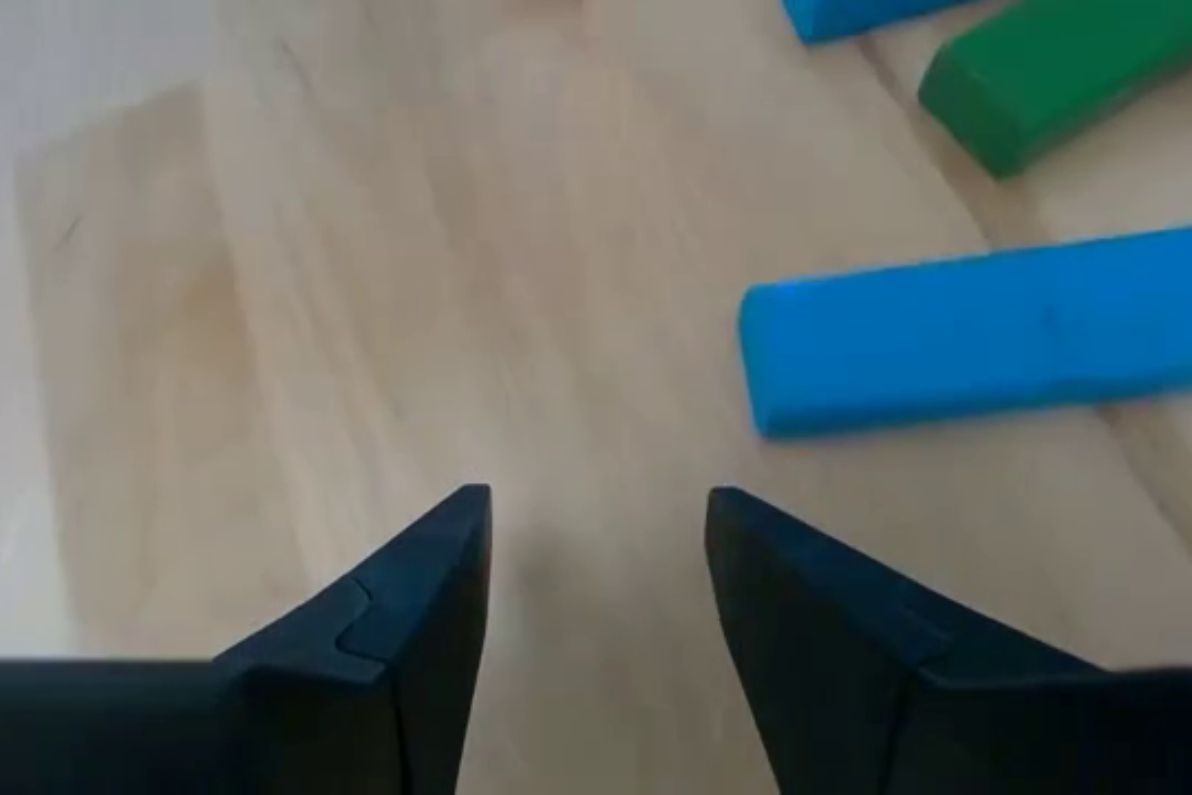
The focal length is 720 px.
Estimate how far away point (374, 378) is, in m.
0.14
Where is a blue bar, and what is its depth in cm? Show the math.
Position in the image: (983, 332)
Edge pixels: (983, 255), (1003, 411)
Size in the image = √((1003 − 983)² + (411 − 255)²) = 157 px
Physical size ≈ 2.6 cm
Depth = focal length × physical size ÷ size in the image = 720 × 2.6 ÷ 157 = 11.9 cm
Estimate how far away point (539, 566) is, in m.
0.13
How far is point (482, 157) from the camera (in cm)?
15.4
